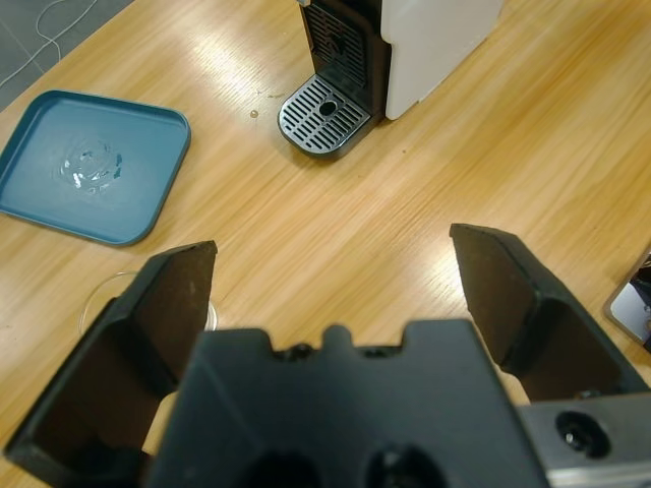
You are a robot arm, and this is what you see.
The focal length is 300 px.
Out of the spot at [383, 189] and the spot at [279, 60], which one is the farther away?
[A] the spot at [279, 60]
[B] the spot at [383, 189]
A
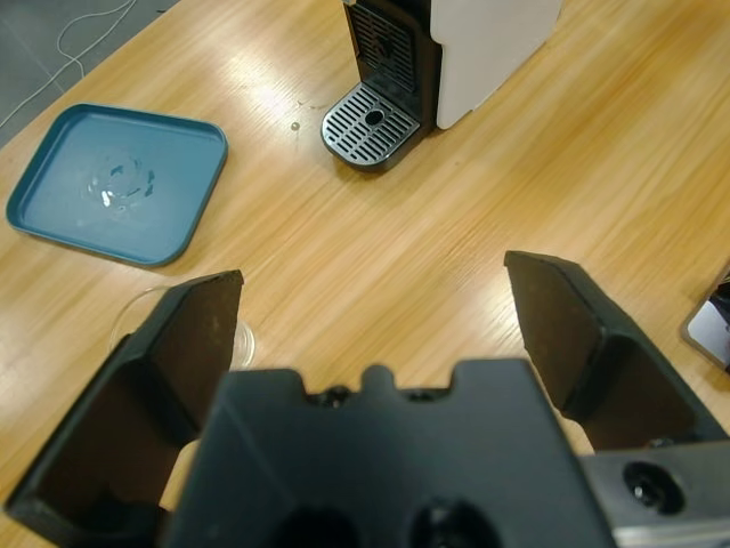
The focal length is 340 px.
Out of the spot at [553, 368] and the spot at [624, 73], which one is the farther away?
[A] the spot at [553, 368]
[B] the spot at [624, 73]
B
